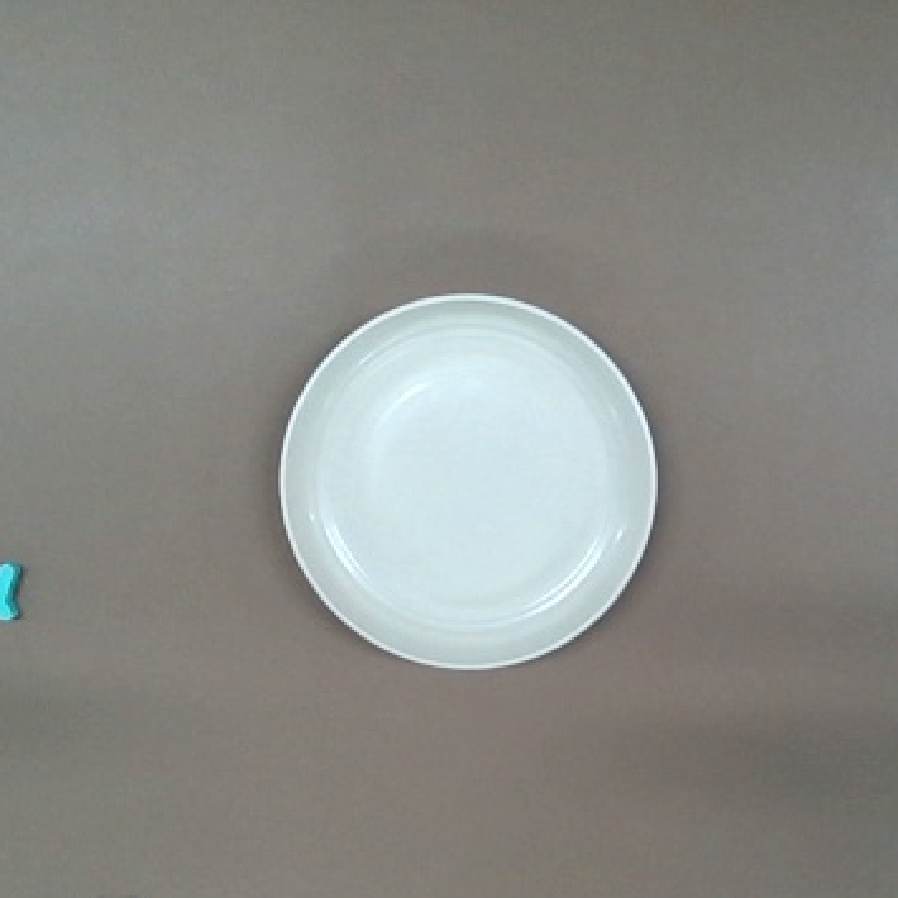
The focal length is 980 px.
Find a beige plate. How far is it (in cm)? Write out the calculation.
Pixel: (469, 484)
Edge pixels: (279, 483), (658, 483)
Size in the image = 658 - 279 = 379 px
Real size ≈ 20.0 cm
Depth = focal length × real size / size in the image = 980 × 20.0 / 379 = 51.7 cm
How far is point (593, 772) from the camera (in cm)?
57.2
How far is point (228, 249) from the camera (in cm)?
51.2
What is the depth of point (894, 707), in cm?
56.6
